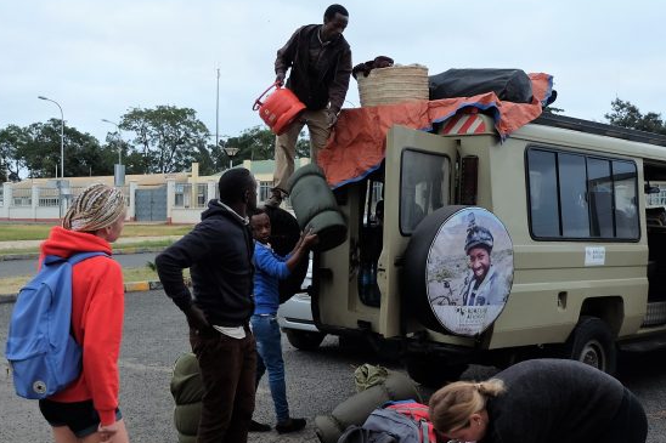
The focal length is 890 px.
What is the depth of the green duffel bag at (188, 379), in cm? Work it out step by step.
Edge pixels: (183, 354), (188, 404)
Physical span ≈ 33.8 cm
Span in the image = sqrt((188 - 183)^2 + (404 - 354)^2) = 50 px
Distance from the camera = focal length * physical span / span in the image = 890 * 33.8 / 50 = 601.6 cm
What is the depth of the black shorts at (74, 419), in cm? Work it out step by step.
Edge pixels: (43, 418), (100, 419)
Physical span ≈ 22.4 cm
Span in the image = sqrt((100 - 43)^2 + (419 - 418)^2) = 57 px
Distance from the camera = focal length * physical span / span in the image = 890 * 22.4 / 57 = 349.8 cm
